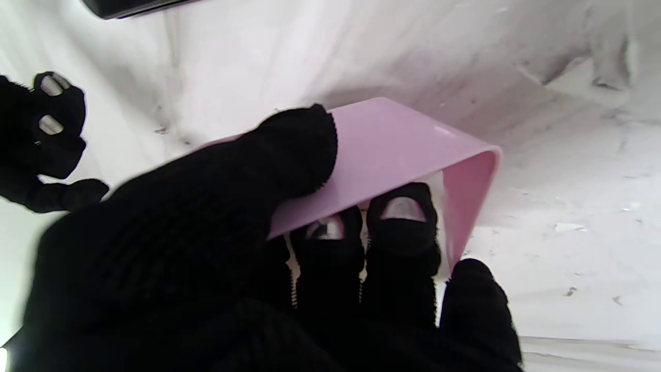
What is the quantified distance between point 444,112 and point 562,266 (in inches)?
5.25

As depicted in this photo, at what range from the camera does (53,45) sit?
0.300 meters

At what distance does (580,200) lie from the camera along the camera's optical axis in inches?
5.63

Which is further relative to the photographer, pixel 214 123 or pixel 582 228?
pixel 214 123

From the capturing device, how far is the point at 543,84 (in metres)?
0.115

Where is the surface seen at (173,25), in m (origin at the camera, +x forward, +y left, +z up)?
(0.192, 0.106, 0.114)

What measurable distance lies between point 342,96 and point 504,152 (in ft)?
0.303

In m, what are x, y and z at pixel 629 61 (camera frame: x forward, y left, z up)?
(0.097, -0.107, 0.046)

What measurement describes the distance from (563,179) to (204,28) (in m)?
0.224

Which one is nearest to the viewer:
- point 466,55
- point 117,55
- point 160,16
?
point 466,55

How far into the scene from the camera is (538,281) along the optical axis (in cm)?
20.2

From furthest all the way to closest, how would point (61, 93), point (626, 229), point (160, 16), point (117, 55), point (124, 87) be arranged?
point (124, 87) > point (117, 55) > point (61, 93) > point (160, 16) > point (626, 229)

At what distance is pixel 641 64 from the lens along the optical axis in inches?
3.79

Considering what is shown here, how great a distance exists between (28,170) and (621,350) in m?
0.476

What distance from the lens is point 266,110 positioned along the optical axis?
0.208m

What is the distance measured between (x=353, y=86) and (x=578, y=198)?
131mm

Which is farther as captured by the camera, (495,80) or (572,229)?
(572,229)

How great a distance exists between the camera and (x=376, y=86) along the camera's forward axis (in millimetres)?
153

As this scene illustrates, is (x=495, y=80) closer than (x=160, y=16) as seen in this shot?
Yes

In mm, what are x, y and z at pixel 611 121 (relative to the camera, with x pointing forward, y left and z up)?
(112, -115, 28)

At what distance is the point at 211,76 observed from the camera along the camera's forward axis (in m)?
0.211

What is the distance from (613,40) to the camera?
9.6 cm
